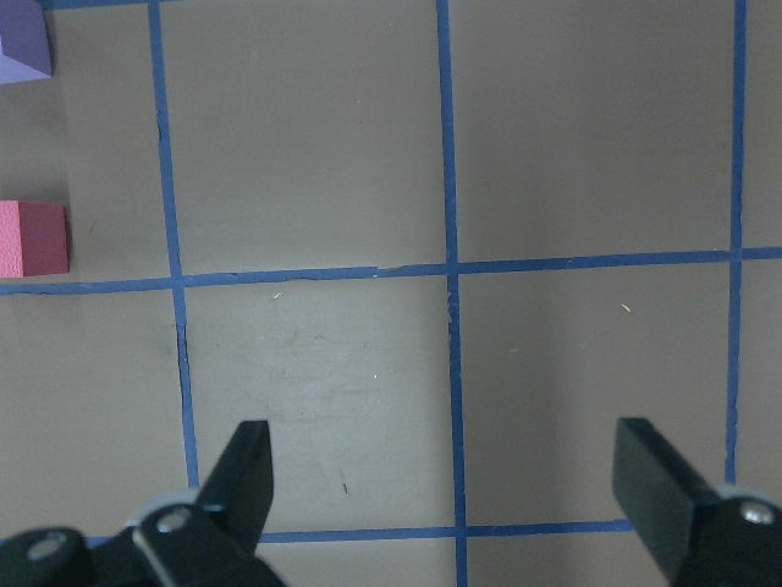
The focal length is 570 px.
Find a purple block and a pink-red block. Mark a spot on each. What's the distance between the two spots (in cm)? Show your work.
Purple block: at (21, 44), depth ≈ 44.6 cm
Pink-red block: at (32, 239), depth ≈ 45.8 cm
Difference across the image ≈ 15.2 cm
Depth difference = 45.8 - 44.6 = 1.2 cm
Straight-line distance = sqrt(difference across the image^2 + depth difference^2) = sqrt(15.2^2 + 1.2^2) = 15.2 cm
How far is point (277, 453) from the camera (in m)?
0.52
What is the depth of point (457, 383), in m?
0.50
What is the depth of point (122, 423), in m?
0.52
